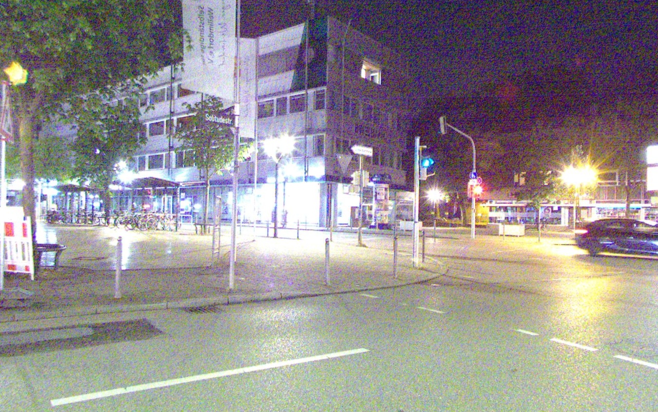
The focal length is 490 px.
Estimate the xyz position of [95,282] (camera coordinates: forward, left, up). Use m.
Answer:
(8.02, 4.05, -1.27)

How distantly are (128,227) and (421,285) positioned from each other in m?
17.7

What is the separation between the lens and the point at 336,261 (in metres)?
12.9

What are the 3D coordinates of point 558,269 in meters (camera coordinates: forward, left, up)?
(13.74, -6.07, -1.63)

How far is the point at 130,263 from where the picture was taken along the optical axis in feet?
34.3

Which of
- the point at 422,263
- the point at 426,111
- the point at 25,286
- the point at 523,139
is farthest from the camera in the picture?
the point at 426,111

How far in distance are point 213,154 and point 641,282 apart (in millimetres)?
16267

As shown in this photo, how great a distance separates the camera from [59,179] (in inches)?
1418

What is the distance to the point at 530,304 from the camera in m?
7.93

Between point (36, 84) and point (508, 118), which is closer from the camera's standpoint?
point (36, 84)

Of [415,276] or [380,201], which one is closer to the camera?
[415,276]

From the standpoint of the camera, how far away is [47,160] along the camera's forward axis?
118 feet

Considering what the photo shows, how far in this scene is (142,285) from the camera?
315 inches

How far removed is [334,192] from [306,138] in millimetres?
4798

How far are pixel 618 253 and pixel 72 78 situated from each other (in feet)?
62.9

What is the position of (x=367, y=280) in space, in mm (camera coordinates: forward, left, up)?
(10017, -755, -1442)

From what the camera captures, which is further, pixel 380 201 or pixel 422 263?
pixel 380 201

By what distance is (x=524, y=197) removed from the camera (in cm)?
5551

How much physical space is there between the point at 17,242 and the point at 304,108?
32.2m

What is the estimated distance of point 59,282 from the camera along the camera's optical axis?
25.8 ft

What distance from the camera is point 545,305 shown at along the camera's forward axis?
26.4 feet

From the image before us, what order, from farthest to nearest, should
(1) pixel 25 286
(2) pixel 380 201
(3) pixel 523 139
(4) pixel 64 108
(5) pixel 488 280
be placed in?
(3) pixel 523 139 > (2) pixel 380 201 > (5) pixel 488 280 > (4) pixel 64 108 > (1) pixel 25 286

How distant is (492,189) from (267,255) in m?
47.1
